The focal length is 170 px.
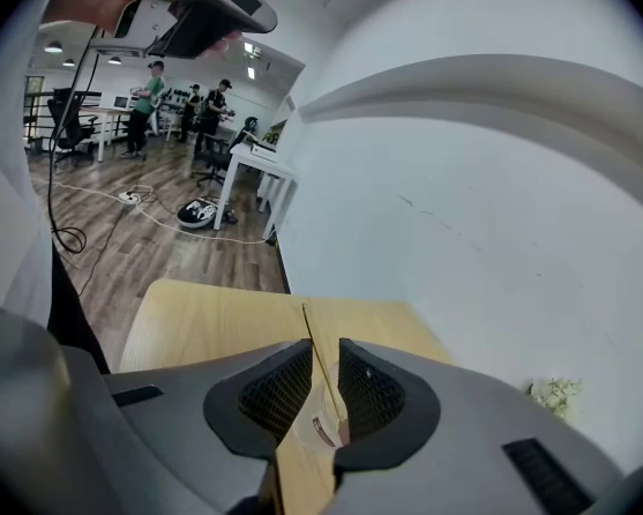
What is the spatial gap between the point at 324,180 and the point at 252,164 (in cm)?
64.3

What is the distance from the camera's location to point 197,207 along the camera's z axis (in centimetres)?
133.1

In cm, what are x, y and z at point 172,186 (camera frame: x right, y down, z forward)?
(-180.4, -85.9, 164.2)

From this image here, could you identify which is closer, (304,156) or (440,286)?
(440,286)

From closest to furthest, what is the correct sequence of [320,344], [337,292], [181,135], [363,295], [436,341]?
[320,344] < [436,341] < [363,295] < [337,292] < [181,135]

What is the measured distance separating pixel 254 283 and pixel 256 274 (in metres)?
0.104

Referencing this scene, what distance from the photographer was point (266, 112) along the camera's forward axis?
4.658 metres

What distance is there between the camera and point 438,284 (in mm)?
425

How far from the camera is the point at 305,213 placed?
49.86 inches

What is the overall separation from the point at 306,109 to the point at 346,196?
1.569 m

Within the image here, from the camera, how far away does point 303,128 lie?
185.2 centimetres

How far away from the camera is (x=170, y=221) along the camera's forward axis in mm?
1234

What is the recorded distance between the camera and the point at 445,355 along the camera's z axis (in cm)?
35.0

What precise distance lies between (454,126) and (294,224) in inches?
47.14

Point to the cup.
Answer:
(318, 427)

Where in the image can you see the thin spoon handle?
(315, 350)

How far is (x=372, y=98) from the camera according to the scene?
798 mm

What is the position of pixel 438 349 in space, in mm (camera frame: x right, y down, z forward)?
(290, 229, 359)

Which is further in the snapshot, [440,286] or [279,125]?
[279,125]
